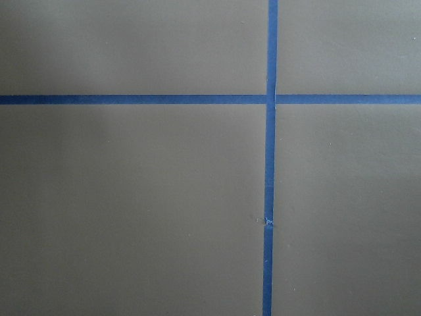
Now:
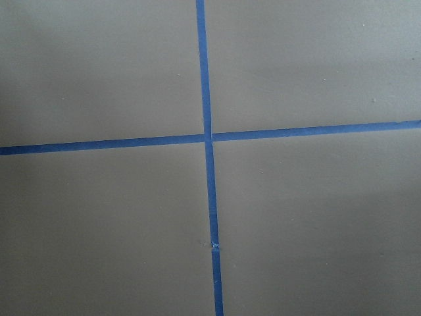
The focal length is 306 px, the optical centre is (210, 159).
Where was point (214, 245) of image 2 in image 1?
[268, 221]
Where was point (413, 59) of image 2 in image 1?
out of view
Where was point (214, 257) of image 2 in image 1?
[266, 234]
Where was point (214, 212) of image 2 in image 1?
[270, 185]
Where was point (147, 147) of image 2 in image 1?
[200, 106]
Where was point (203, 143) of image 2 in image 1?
[264, 106]
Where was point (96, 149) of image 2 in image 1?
[142, 104]
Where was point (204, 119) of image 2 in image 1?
[268, 77]
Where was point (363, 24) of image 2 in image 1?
out of view
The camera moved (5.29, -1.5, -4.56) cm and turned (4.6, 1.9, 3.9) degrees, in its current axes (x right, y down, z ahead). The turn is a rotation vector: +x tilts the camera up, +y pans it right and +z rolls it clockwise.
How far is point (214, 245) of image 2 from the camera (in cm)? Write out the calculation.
Match in image 1: (268, 221)
Lens distortion: small
Without the rotation = (268, 221) rotated by (-4.6, -1.9, -3.9) degrees = (264, 243)
Shift in x = 264 - 214 = 50 px
Pixels from centre = 264 - 210 = 54 px
Depth = (focal length * move right - pixels from centre * move ahead) / shift = (306 * 5.29 - 54 * (-4.56)) / 50 = (1618.74 - (-246.24)) / 50 = 1864.98 / 50 = 37.3 cm
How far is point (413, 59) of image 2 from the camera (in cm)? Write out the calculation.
Match in image 1: out of view, so can't triangulate
Estimated depth ≈ 37.8 cm
